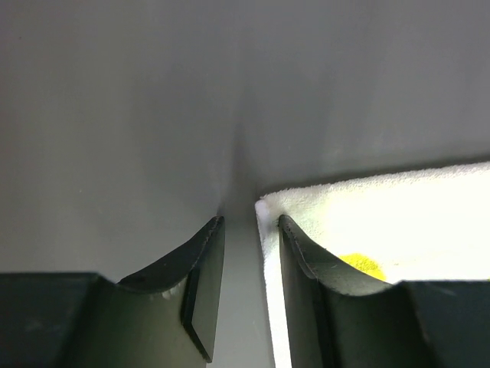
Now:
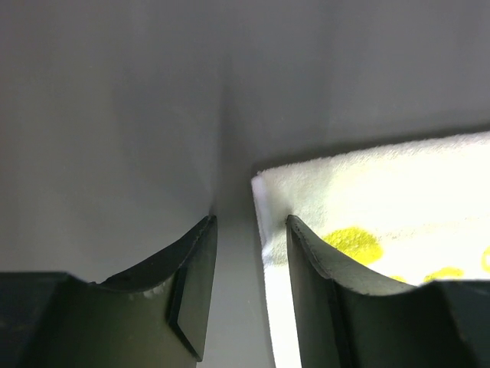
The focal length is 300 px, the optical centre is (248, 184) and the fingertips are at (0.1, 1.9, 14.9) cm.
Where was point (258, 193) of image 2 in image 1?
[261, 214]
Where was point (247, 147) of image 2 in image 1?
[251, 171]
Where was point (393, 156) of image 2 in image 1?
[392, 184]
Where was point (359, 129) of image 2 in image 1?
[358, 158]
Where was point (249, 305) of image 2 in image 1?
[253, 322]
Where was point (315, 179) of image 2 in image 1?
[315, 203]
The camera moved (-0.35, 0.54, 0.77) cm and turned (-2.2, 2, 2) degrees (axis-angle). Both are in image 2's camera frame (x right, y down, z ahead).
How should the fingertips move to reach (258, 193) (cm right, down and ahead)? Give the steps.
Match in image 1: (261, 214)
Lens distortion: small, but the point shifts too little to triangulate reliably
Depth ~ 14.6 cm
Right of the camera = (x - centre x) * depth / focal length = (258 - 248) * 14.6 / 300 = 0.5 cm
Down from the camera = (y - centre y) * depth / focal length = (193 - 184) * 14.6 / 300 = 0.4 cm
Offset = (right, down, depth) - fingertips = (0.5, 0.4, 14.6) - (0.1, 1.9, 14.9) = (0.4, -1.5, -0.3) cm
If I closed now, would that point be between the fingertips? maybe
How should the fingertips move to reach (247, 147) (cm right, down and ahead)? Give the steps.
Match in image 1: (251, 171)
Lens distortion: small
Corrected for the turn = (251, 171) rotated by (2.2, -2, -2) degrees = (240, 160)
Disparity in y = 160 - 147 = 13 px
Pixels from centre = 160 - 184 = -24 px
Depth = (focal length * move down - pixels from centre * move ahead) / disparity = (300 * 0.54 - (-24) * 0.77) / 13 = (162 - (-18.48)) / 13 = 180.48 / 13 = 13.9 cm
Right of the camera = (x - centre x) * depth / focal length = (247 - 248) * 13.9 / 300 = 0.0 cm
Down from the camera = (y - centre y) * depth / focal length = (147 - 184) * 13.9 / 300 = -1.7 cm
Offset = (right, down, depth) - fingertips = (0.0, -1.7, 13.9) - (0.1, 1.9, 14.9) = (-0.1, -3.6, -1.0) cm
If I closed now, would that point be between the fingertips? no
